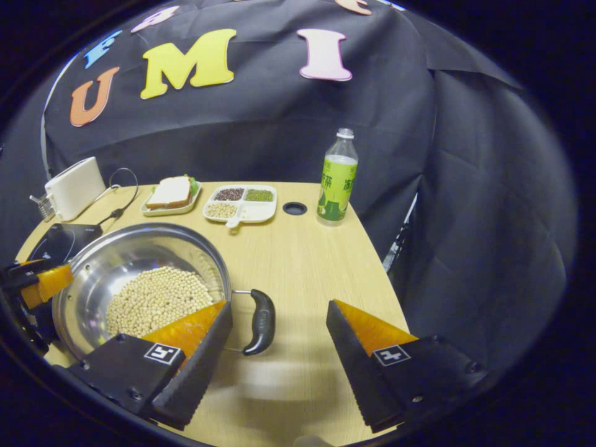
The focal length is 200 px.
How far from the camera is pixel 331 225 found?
40.4 centimetres

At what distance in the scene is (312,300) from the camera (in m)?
0.257

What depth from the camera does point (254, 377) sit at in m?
0.155

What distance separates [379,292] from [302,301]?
0.121m

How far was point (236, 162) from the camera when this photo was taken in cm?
62.9

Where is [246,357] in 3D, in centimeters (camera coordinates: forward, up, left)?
(17.6, -17.6, 5.5)

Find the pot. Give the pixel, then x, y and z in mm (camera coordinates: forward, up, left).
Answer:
[128,261], at (224, -66, 264)

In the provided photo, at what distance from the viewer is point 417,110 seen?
1.743 feet

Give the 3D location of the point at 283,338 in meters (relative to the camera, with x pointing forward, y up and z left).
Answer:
(0.205, -0.159, 0.014)

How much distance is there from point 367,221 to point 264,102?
0.665m

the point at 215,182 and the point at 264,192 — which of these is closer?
the point at 264,192

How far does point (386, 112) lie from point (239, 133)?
0.517 m

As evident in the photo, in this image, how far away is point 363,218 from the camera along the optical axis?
32.29 inches

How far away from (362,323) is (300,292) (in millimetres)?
172

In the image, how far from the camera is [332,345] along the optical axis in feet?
0.654

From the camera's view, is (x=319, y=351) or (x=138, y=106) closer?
(x=319, y=351)

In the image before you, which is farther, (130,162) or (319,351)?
(130,162)

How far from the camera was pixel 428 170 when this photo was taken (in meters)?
0.643
